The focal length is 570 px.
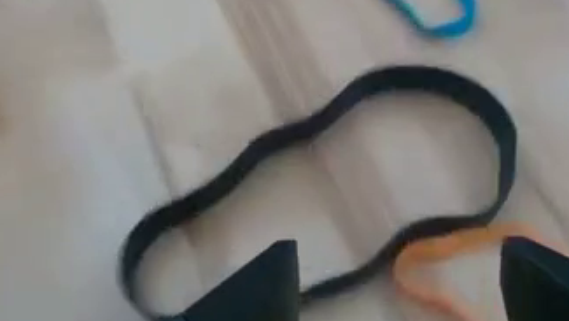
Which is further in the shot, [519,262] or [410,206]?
[410,206]

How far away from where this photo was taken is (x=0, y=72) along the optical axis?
0.760 feet

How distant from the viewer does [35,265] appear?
0.623ft

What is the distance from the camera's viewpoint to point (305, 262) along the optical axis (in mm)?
185

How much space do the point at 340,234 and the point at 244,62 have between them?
0.082 m

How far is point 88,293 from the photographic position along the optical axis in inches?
7.25

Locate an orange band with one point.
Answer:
(454,281)

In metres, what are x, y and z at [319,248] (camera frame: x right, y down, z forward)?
(0.012, 0.029, 0.187)

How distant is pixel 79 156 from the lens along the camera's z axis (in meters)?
0.210

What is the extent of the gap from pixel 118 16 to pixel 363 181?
0.414 ft

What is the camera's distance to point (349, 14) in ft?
0.783

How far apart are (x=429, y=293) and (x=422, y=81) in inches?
3.29

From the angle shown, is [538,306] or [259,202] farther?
[259,202]

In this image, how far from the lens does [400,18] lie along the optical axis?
0.775 feet

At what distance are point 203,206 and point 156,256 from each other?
22 mm

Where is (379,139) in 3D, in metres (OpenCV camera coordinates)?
(0.035, -0.008, 0.207)

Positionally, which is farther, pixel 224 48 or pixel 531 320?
pixel 224 48

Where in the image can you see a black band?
[324,178]

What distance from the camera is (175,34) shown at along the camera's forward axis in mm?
238
